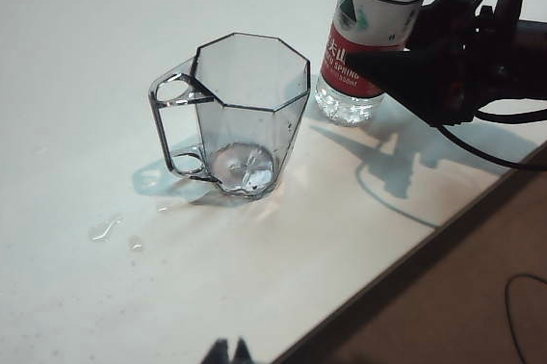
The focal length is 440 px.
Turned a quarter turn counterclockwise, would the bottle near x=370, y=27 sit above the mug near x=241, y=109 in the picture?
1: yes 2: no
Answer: 1
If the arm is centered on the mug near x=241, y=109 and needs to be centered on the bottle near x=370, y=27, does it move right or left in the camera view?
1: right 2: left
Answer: 1
